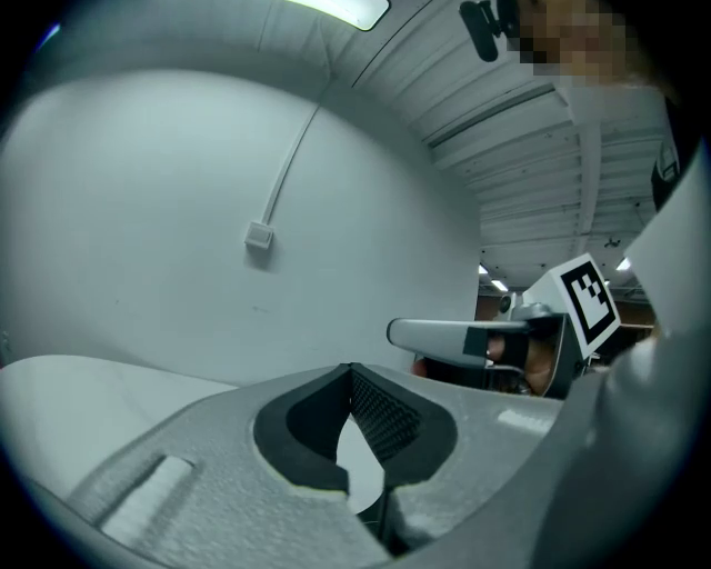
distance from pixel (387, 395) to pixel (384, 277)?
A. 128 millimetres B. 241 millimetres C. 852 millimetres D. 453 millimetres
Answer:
C
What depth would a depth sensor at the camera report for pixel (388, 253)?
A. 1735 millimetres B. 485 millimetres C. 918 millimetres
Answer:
C
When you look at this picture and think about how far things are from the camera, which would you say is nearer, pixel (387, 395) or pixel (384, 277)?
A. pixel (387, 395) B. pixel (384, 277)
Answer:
A
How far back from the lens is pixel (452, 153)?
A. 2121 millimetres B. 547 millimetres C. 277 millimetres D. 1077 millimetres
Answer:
D
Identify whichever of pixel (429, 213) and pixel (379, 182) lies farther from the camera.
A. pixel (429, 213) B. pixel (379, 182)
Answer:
A
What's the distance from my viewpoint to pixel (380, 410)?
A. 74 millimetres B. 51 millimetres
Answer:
A
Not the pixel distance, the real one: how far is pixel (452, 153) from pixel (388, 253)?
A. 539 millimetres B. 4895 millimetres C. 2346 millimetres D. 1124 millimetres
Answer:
D
